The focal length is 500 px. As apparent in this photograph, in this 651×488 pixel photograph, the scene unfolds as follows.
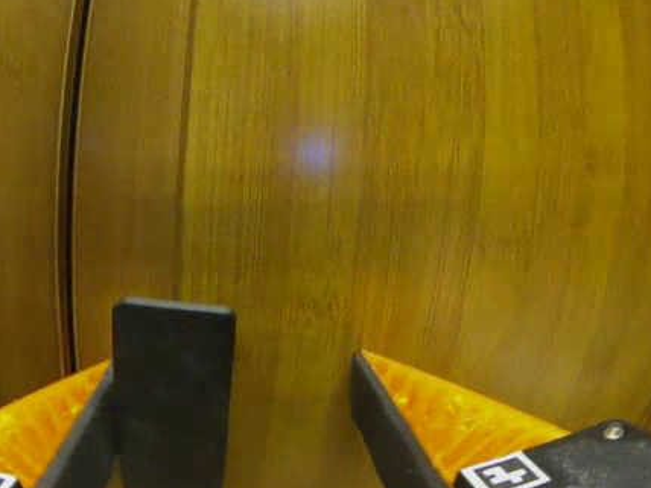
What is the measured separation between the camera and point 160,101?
0.138m

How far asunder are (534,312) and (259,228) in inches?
4.26

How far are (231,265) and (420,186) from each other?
0.066 m

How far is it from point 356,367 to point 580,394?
0.110 meters

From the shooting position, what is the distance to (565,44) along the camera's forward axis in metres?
0.150

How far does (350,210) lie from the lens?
154 millimetres

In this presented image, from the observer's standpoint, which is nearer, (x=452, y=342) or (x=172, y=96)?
(x=172, y=96)

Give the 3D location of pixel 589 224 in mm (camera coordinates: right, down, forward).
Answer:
(100, -2, 166)

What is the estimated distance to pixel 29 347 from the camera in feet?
0.496

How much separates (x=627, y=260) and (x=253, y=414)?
6.18 inches

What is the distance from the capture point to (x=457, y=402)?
0.132 m

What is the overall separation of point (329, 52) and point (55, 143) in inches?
3.76

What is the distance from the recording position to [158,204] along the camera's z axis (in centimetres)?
14.5

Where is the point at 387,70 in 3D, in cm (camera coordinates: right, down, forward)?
(2.1, -6.1, 14.5)

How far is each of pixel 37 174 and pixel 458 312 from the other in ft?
0.501

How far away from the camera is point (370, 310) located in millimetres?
163

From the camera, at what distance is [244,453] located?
172 millimetres

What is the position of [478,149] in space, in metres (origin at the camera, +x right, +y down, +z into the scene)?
(0.052, -0.033, 0.154)

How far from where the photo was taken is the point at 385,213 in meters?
0.155
